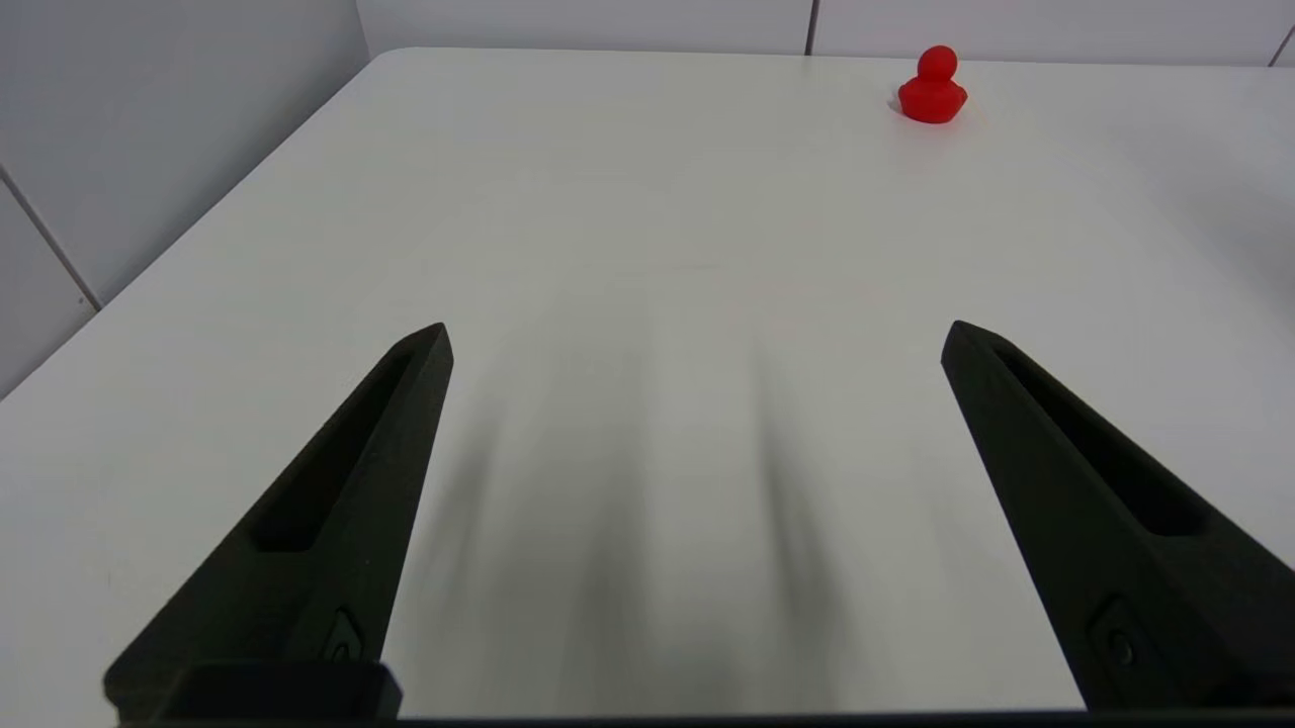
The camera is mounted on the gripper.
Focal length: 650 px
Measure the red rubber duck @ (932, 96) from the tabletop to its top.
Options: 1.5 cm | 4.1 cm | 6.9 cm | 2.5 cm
4.1 cm

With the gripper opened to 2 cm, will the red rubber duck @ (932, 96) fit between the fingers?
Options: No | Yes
No

